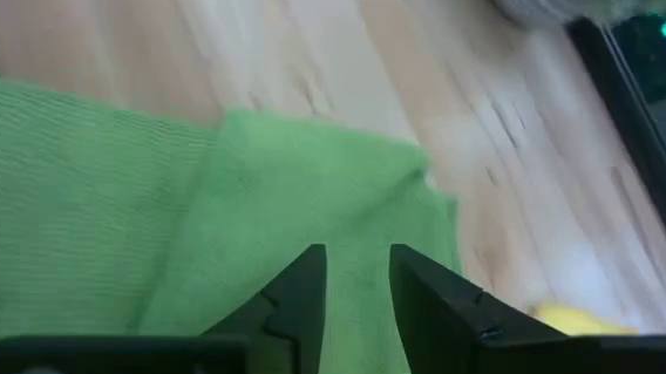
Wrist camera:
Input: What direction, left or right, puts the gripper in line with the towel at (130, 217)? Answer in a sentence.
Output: Relative to the gripper, the towel at (130, 217) is on the left.
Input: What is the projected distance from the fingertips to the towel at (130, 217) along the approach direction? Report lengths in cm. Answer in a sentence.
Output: Along where the gripper points, the separation between its tips and the towel at (130, 217) is 1.6 cm.
